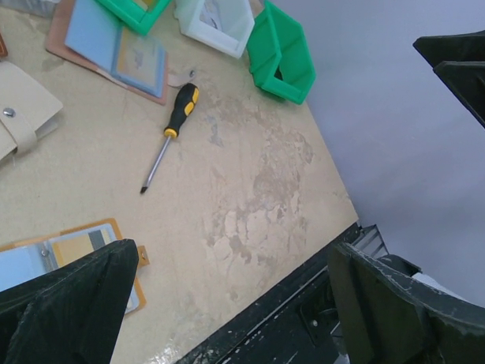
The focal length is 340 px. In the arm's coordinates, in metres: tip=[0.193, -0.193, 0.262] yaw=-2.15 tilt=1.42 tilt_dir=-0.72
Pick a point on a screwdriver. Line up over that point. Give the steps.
Screwdriver: at (187, 95)
Where the gripper would land: (55, 319)
Offset right in the picture: about 0.086 m
Offset up in the picture: about 0.318 m
Picture right, in the arm's axes = (cos(yaw), sin(yaw)) = (cos(-2.15), sin(-2.15)) = (-0.547, -0.837)
Picture up, in the arm's axes = (-sin(yaw), cos(yaw)) = (0.837, -0.547)
Move = offset right * picture right + offset up * picture up = 0.086 * (-0.547, -0.837) + 0.318 * (0.837, -0.547) = (0.219, -0.246) m
Goal = tip + move = (0.193, -0.193) + (0.219, -0.246) = (0.412, -0.439) m
Length of the move = sqrt(0.219^2 + (-0.246)^2) = 0.329 m
Lined up to begin with (within 0.02 m)? 0.329 >= 0.02, so no
